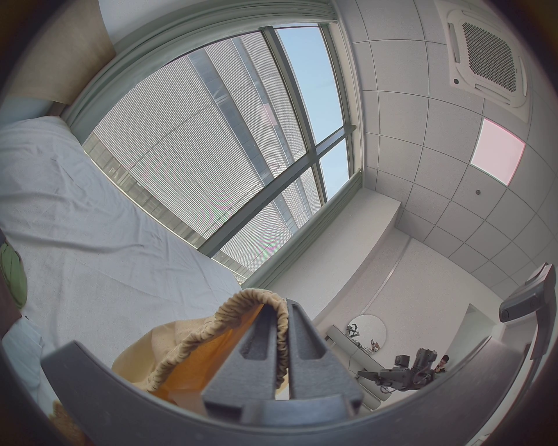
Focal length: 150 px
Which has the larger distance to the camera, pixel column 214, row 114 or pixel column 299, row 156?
Pixel column 299, row 156.
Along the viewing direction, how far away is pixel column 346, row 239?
2.17m.
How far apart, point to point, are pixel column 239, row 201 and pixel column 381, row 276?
2.66m.
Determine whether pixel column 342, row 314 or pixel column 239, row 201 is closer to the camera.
Pixel column 239, row 201.
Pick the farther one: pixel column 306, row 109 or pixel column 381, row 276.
Pixel column 381, row 276.
